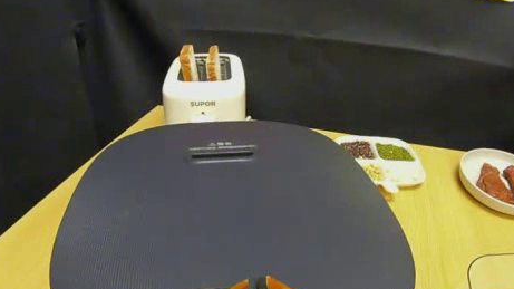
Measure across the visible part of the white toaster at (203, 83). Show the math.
True size ≈ 12.7 cm
Edge pixels: (163, 85), (246, 81)
Apparent size = √((246 − 163)² + (85 − 81)²) = 83 px
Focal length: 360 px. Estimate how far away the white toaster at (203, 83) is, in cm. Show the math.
Depth = focal length × true size ÷ apparent size = 360 × 12.7 ÷ 83 = 55.1 cm
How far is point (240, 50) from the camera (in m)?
0.785
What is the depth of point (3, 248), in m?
0.332
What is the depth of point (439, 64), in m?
0.719
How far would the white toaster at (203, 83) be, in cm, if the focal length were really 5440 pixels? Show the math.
Depth = focal length × true size ÷ apparent size = 5440 × 12.7 ÷ 83 = 832.4 cm
